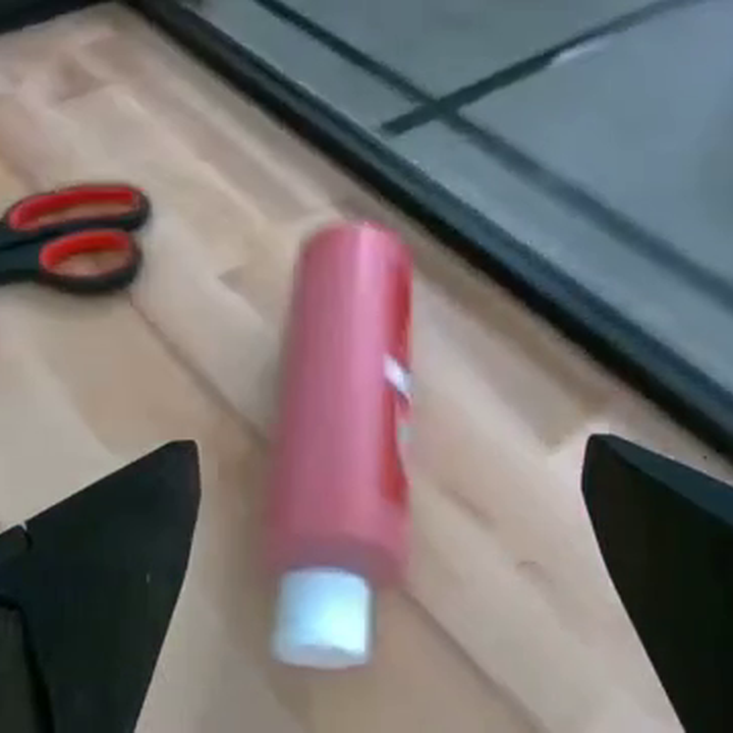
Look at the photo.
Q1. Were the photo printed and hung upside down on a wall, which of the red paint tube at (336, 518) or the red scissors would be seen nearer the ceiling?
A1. the red paint tube

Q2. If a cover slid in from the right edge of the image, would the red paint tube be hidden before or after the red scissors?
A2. before

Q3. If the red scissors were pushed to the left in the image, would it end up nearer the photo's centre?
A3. no

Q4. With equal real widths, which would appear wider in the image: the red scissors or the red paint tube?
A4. the red paint tube

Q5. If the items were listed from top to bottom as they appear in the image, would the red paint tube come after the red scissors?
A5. yes

